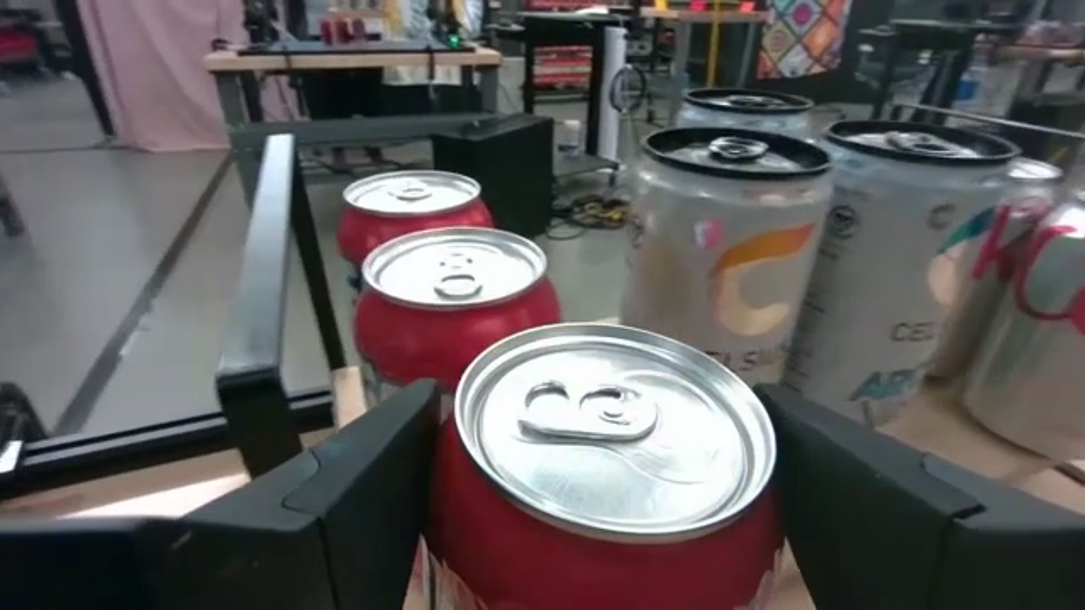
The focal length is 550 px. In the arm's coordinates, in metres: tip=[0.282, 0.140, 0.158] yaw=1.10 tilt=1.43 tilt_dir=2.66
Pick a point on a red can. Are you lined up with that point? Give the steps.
Red can: pixel (602, 458)
Going straight down, the gripper lands at: (598, 405)
Gap right in the picture ≈ -0.002 m
Gap up in the picture ≈ -0.022 m
Picture right, in the arm's axes = (cos(yaw), sin(yaw)) = (cos(1.10), sin(1.10)) = (0.454, 0.891)
Picture up, in the arm's axes = (-sin(yaw), cos(yaw)) = (-0.891, 0.454)
Move = gap right * picture right + gap up * picture up = -0.002 * (0.454, 0.891) + (-0.022) * (-0.891, 0.454) = (0.019, -0.012) m
Goal = tip + move = (0.282, 0.140) + (0.019, -0.012) = (0.301, 0.128) m
Length of the move = sqrt(0.019^2 + (-0.012)^2) = 0.022 m
Lined up (within 0.02 m)? 0.022 >= 0.02, so no
